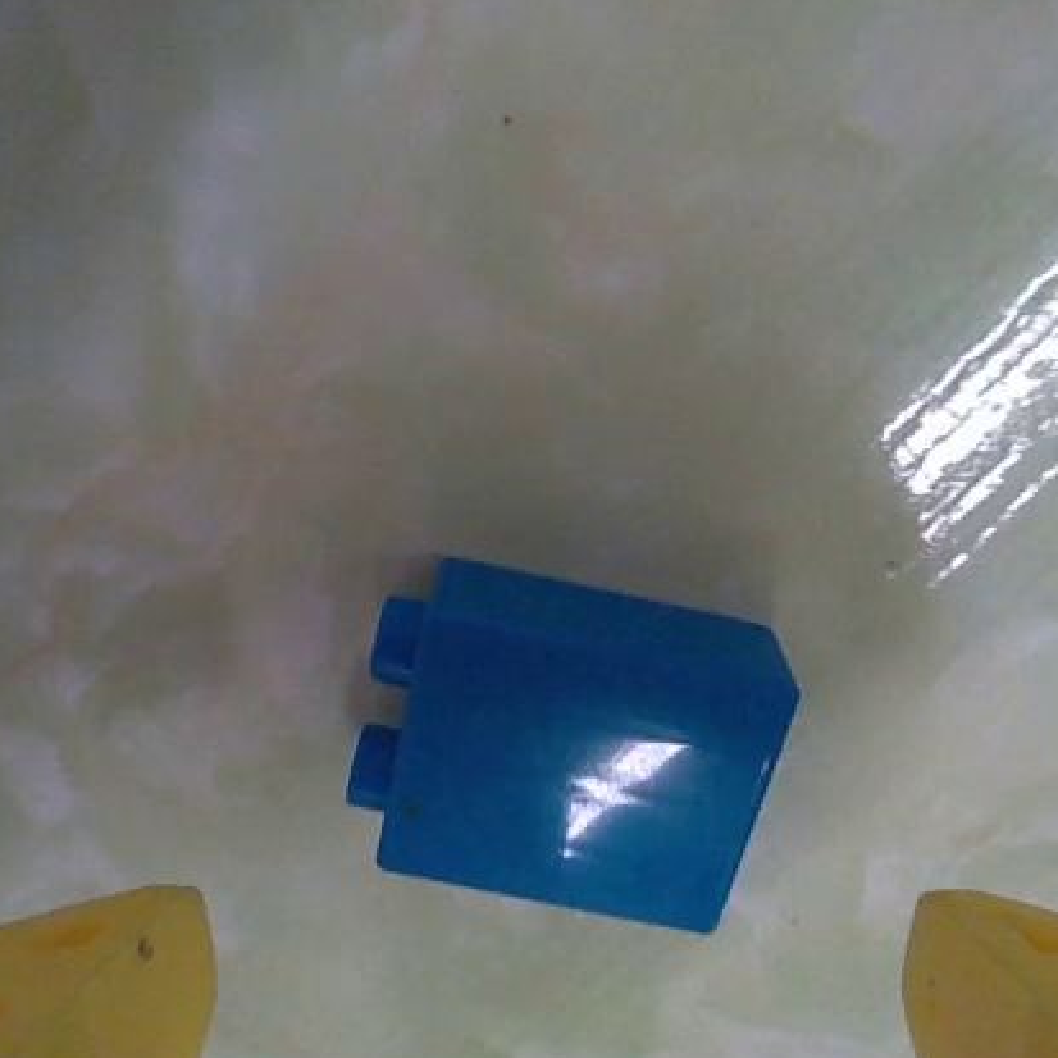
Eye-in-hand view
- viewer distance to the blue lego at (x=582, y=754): 103mm
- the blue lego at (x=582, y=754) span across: 37mm
